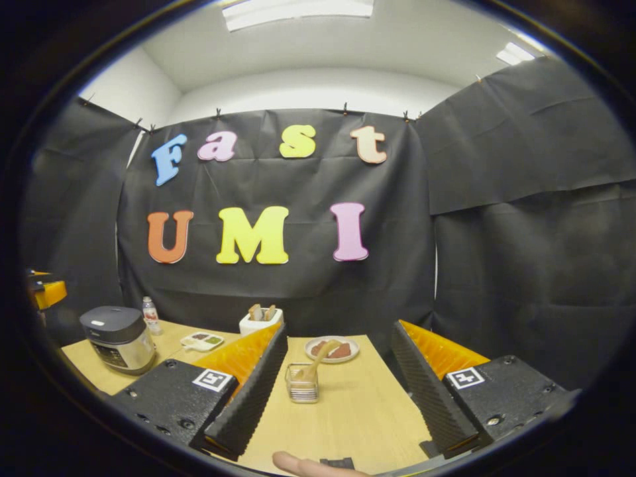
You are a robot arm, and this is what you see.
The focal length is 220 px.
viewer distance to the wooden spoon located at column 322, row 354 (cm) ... 44.7
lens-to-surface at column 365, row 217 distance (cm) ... 102.6
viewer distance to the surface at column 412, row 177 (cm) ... 108.0
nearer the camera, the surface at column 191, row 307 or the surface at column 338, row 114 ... surface at column 191, row 307
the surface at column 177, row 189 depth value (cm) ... 98.9
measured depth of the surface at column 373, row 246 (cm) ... 102.4
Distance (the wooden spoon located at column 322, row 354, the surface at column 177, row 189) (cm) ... 115.6
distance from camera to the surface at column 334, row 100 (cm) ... 120.2
